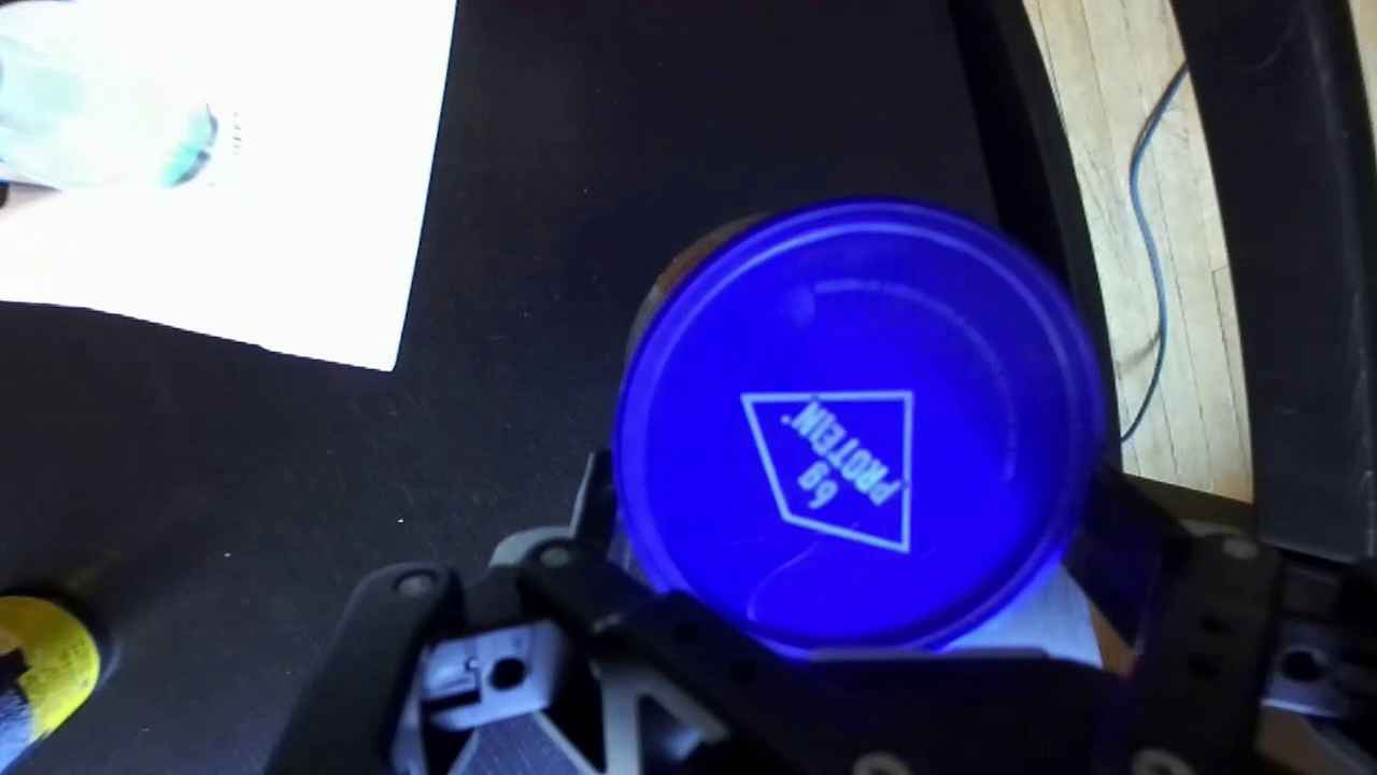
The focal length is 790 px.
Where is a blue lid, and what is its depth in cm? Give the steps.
Pixel: (857, 437)
Opposite edges: (614, 435), (1103, 415)
Size in the image = sqrt((1103 - 614)^2 + (435 - 415)^2) = 489 px
Physical size ≈ 8.7 cm
Distance from the camera = focal length * physical size / size in the image = 790 * 8.7 / 489 = 14.1 cm
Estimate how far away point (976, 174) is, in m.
0.361
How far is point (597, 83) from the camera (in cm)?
32.6
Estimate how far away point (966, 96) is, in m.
0.354
